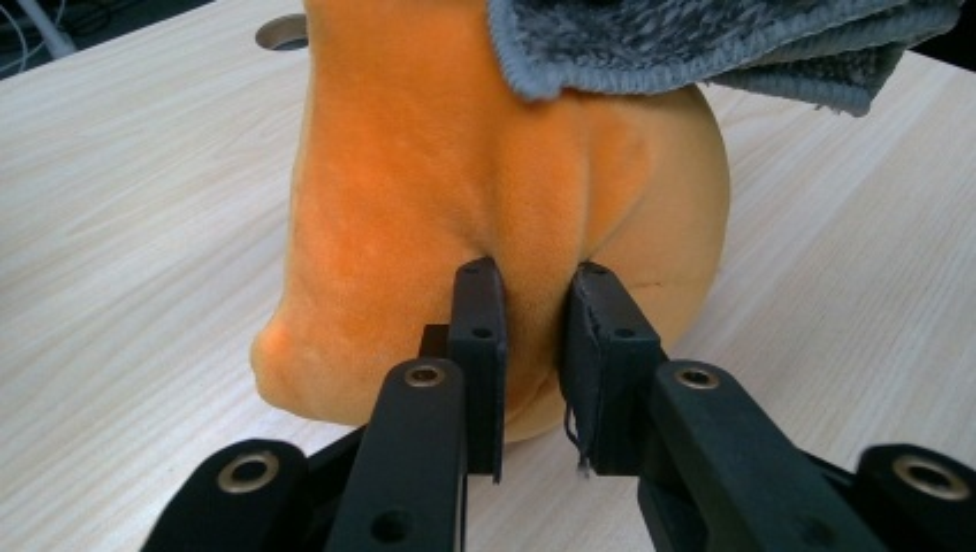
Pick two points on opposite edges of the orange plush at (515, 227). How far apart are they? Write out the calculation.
Physical size: about 9.3 cm
Opposite edges: (293, 193), (716, 259)
Apparent size = sqrt((716 - 293)^2 + (259 - 193)^2) = 428 px
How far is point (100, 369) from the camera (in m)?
0.19
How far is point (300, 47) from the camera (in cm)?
32.9
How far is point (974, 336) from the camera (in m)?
0.19
